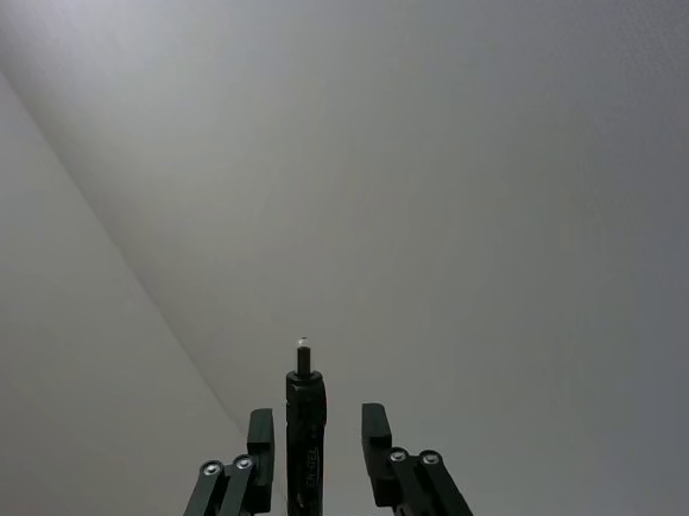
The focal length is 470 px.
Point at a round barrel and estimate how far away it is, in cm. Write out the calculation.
Position in the image: (304, 427)
Endpoints: (286, 431), (324, 431)
Apparent size = 324 − 286 = 38 px
Real size ≈ 1.2 cm
Distance = focal length × real size / apparent size = 470 × 1.2 / 38 = 14.8 cm
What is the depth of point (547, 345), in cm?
37.4
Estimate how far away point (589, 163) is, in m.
0.295
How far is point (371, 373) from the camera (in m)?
0.520
